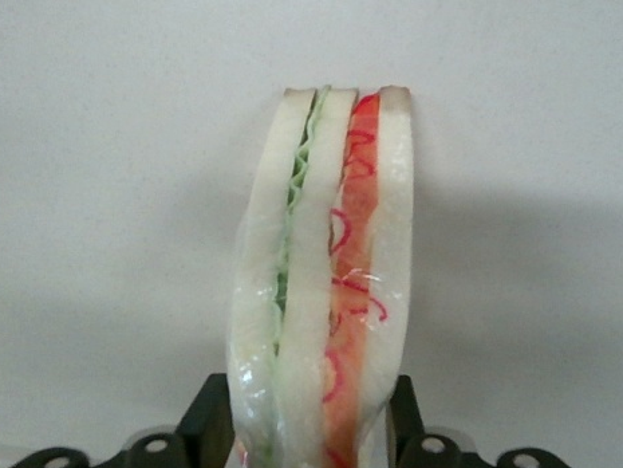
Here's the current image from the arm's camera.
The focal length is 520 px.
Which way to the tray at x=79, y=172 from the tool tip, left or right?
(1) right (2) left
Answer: 2
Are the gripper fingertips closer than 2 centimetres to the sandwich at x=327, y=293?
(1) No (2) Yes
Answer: 1
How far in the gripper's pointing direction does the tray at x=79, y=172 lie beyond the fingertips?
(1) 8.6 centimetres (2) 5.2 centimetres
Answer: 2
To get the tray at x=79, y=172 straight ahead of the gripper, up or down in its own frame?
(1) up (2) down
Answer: 1
